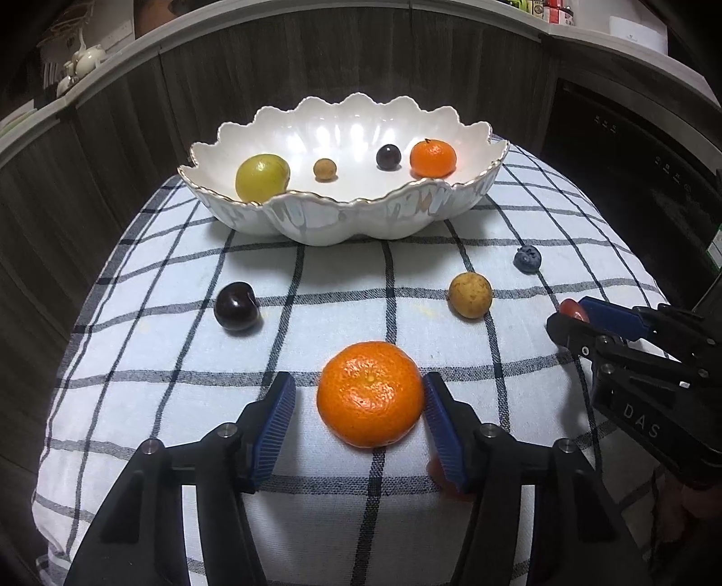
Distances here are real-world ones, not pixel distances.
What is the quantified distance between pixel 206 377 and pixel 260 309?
0.053 meters

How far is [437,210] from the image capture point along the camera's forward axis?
5.91 inches

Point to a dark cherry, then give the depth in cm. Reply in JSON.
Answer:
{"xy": [237, 310], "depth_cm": 14.3}

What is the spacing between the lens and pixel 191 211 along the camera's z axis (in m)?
0.241

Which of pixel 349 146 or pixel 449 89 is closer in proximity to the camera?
pixel 349 146

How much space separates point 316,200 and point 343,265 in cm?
7.0

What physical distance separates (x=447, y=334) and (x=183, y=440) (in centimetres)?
15.6

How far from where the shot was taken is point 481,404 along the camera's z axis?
121 millimetres

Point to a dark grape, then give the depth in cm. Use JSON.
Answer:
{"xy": [387, 155], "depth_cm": 24.7}

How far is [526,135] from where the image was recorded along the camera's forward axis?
0.570 metres

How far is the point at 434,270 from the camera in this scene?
0.591 ft

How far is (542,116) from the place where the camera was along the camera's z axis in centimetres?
50.2

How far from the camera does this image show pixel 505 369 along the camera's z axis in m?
0.132

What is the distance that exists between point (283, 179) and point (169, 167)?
67.1cm

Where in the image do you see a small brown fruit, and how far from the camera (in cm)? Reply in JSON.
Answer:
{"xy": [325, 169], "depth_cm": 23.6}

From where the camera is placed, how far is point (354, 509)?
3.72 inches

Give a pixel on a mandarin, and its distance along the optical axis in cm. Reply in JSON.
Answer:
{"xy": [370, 392], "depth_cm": 9.6}

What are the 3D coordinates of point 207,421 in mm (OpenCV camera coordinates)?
(-77, 59, 119)

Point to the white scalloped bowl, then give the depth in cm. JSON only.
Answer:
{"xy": [339, 221], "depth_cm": 13.9}

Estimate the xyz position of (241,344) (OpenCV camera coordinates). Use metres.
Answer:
(-0.066, 0.022, 0.148)

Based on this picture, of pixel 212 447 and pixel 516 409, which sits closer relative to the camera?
pixel 212 447

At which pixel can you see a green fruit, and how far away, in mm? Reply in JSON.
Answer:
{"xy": [261, 176], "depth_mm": 189}

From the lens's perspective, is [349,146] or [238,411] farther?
[349,146]
